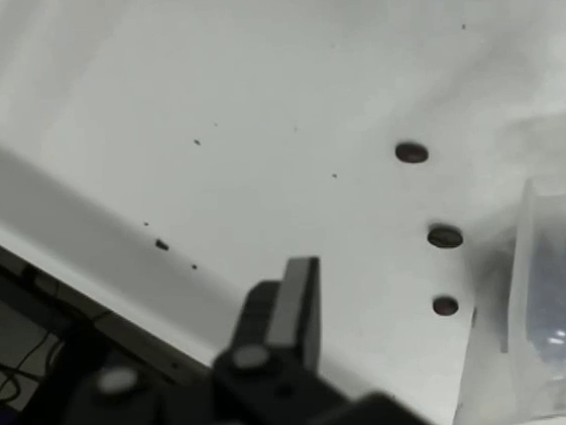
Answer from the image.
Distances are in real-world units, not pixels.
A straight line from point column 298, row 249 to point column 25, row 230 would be 10.6 cm long.
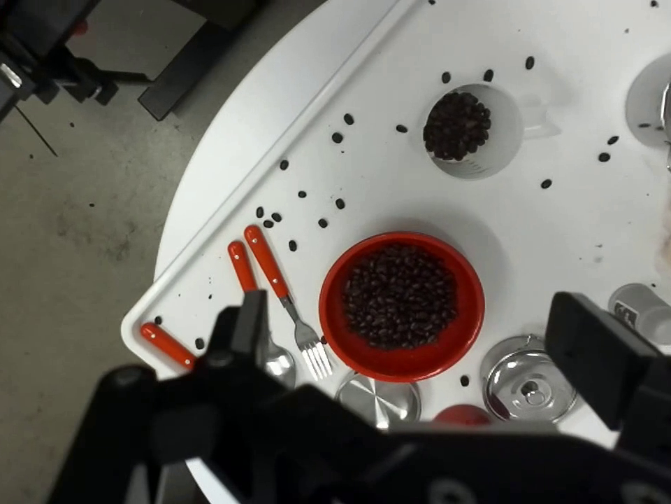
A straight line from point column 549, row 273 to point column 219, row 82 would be 97.6 cm long.
